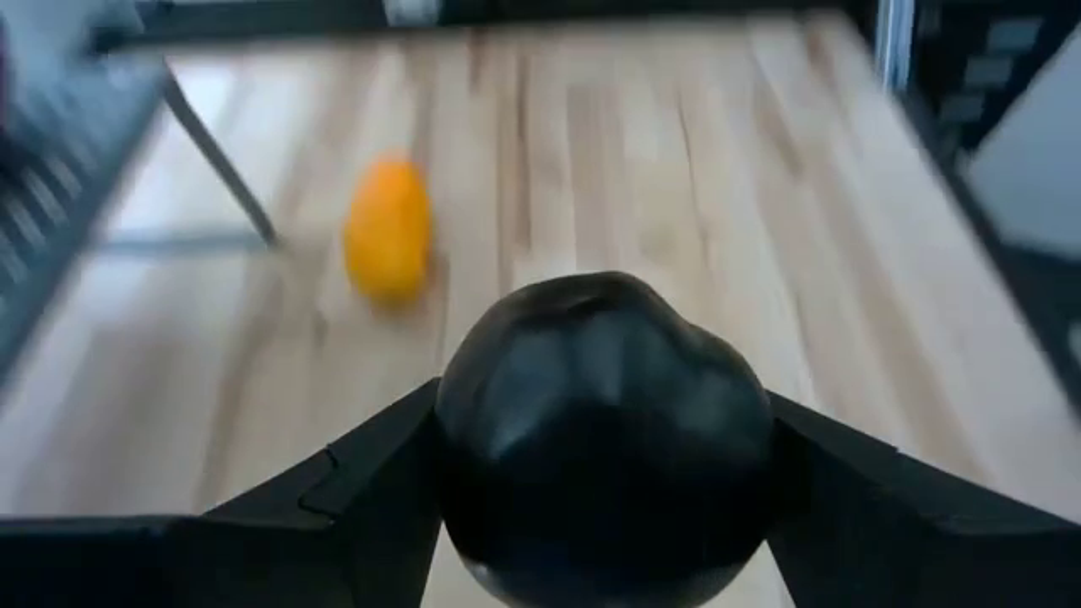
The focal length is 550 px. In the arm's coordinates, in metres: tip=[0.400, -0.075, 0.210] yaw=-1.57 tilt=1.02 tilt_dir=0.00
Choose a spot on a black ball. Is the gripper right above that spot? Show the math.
Black ball: at (602, 434)
Spot straight below the gripper: (596, 404)
Gap right in the picture: about -0.002 m
Gap up in the picture: about -0.020 m
Picture right, in the arm's axes = (cos(yaw), sin(yaw)) = (cos(-1.57), sin(-1.57)) = (0.001, -1.000)
Picture up, in the arm's axes = (-sin(yaw), cos(yaw)) = (1.000, 0.001)
Move = gap right * picture right + gap up * picture up = -0.002 * (0.001, -1.000) + (-0.020) * (1.000, 0.001) = (-0.020, 0.002) m
Target = tip + move = (0.400, -0.075) + (-0.020, 0.002) = (0.380, -0.073) m
Distance to move = sqrt((-0.020)^2 + 0.002^2) = 0.02010 m
Lined up (within 0.02 m)? 0.02010 >= 0.02, so no
